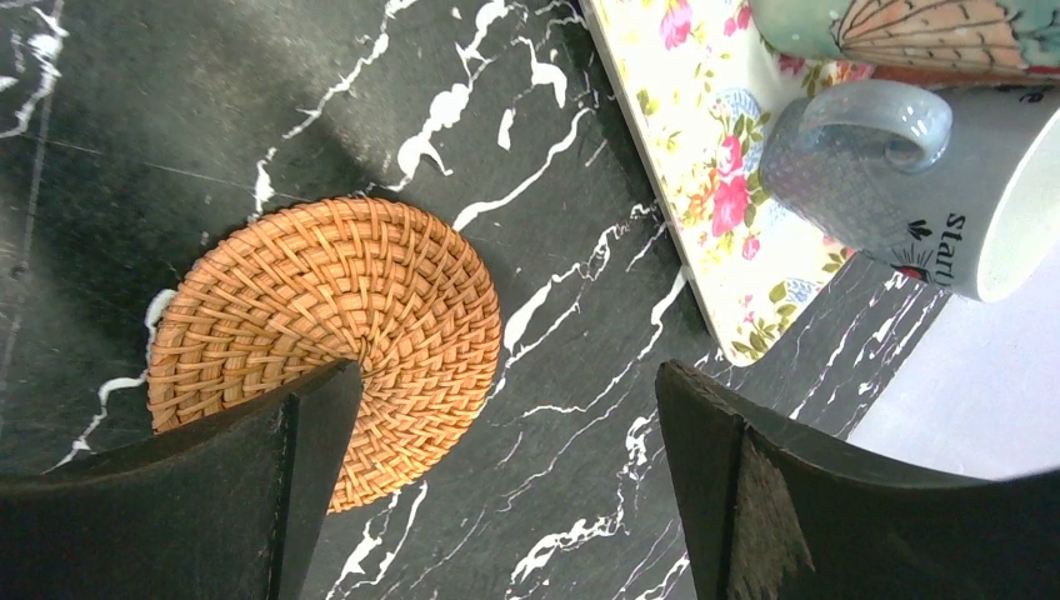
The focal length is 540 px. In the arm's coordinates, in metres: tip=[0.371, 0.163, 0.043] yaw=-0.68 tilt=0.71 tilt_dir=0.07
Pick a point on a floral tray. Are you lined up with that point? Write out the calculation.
Floral tray: at (704, 81)
Spot straight below the gripper: (475, 346)
Offset right in the image ≈ 0.100 m
Offset up in the image ≈ 0.072 m
Image right, in the arm's axes = (cos(yaw), sin(yaw)) = (cos(-0.68), sin(-0.68)) = (0.778, -0.629)
Image up, in the arm's axes = (-sin(yaw), cos(yaw)) = (0.629, 0.778)
Move = offset right * image right + offset up * image up = 0.100 * (0.778, -0.629) + 0.072 * (0.629, 0.778) = (0.123, -0.007) m
New position = tip + move = (0.371, 0.163) + (0.123, -0.007) = (0.494, 0.156) m
Length of the move = sqrt(0.123^2 + (-0.007)^2) = 0.123 m
Lined up (within 0.02 m)? 0.123 >= 0.02, so no
